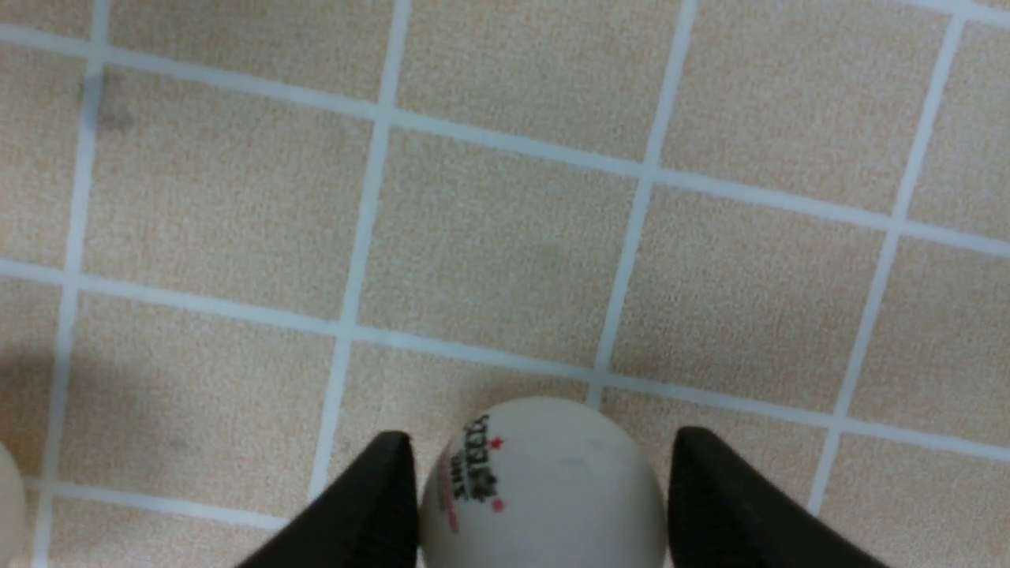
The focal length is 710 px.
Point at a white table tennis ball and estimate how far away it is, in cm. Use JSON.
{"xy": [541, 498], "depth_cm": 10.1}
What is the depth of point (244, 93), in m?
0.122
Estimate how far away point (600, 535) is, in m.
0.101
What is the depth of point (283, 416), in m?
0.132
